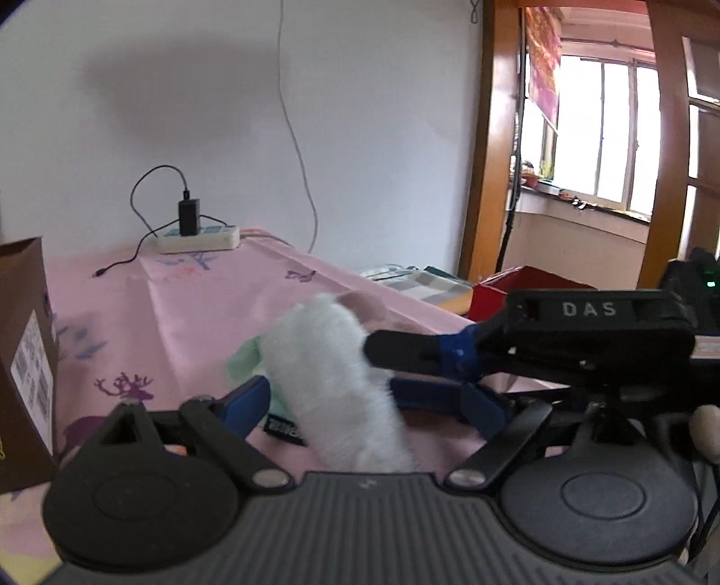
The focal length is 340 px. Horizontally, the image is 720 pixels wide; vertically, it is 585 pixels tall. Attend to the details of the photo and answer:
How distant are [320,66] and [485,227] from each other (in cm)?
102.9

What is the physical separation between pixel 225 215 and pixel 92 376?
1.909 ft

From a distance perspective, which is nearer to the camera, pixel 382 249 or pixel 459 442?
pixel 459 442

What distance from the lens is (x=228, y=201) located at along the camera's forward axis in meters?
0.701

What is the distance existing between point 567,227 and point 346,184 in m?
1.887

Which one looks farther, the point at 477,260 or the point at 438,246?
the point at 477,260

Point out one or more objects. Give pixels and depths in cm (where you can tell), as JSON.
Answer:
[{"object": "pale green cloth", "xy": [245, 362], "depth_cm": 23.7}, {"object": "pink tablecloth", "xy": [135, 315], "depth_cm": 30.3}, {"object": "red box", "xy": [500, 288]}, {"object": "white fluffy soft toy", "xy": [333, 383]}, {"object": "white power strip", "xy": [198, 239], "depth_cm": 57.0}, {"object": "brown cardboard box", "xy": [25, 360]}]

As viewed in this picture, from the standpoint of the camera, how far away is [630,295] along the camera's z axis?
8.1 centimetres

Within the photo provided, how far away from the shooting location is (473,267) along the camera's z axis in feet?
4.881

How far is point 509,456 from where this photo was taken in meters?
0.066

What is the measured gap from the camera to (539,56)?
55.55 inches

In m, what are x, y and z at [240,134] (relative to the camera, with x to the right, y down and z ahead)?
(-0.295, -0.377, 0.660)

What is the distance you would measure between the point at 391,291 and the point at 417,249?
81.9 cm

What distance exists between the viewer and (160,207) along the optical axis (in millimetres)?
590

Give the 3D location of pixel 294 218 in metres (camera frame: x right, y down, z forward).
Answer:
(-0.198, -0.213, 0.845)

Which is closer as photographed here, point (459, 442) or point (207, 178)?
point (459, 442)

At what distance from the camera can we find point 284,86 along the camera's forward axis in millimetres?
682

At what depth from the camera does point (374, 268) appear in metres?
1.027
